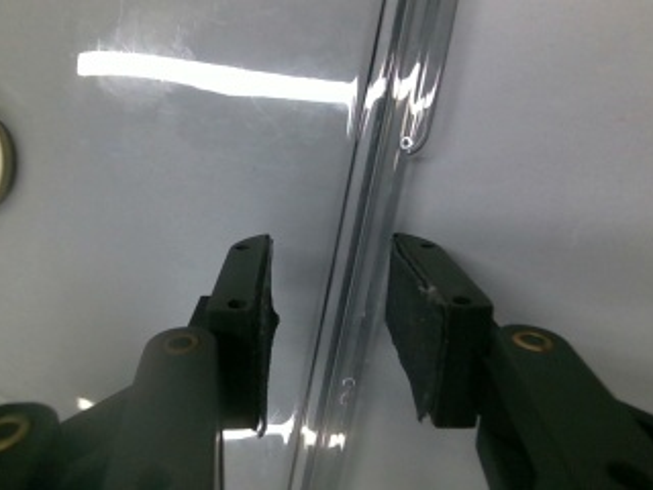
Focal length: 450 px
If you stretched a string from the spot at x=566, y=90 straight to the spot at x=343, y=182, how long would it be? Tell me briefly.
approx 0.048 metres

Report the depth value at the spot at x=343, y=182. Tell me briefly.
Close to 0.096 metres.

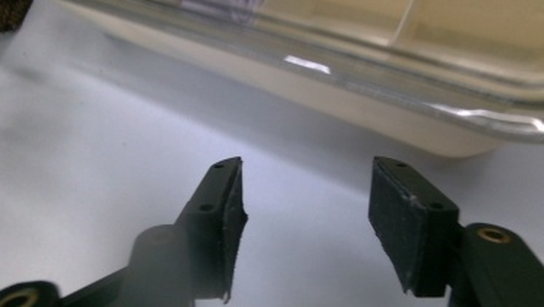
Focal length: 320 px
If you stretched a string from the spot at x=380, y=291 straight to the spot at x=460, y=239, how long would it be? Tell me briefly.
approx 0.088 metres

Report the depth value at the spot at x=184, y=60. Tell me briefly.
Close to 0.202 metres.

